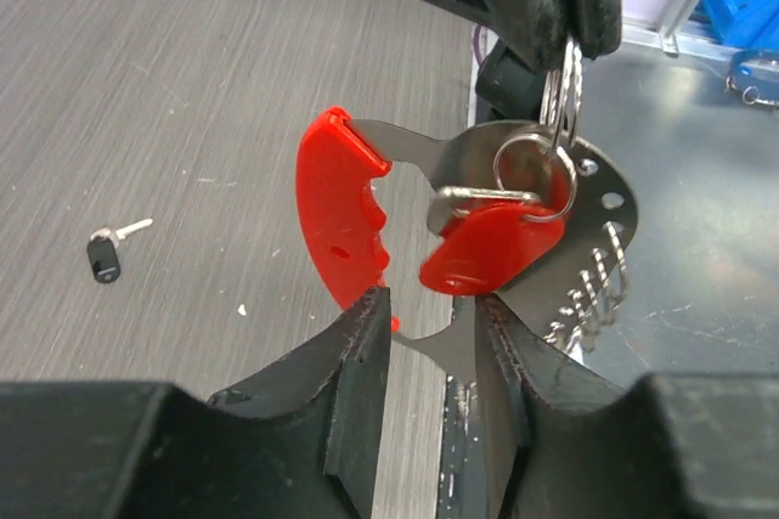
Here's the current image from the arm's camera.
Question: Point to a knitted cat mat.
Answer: I don't see a knitted cat mat.

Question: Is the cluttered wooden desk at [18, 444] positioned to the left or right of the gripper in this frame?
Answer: There isn't a cluttered wooden desk in this view.

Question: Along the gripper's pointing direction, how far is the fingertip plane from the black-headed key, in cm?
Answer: Around 20.7 centimeters forward.

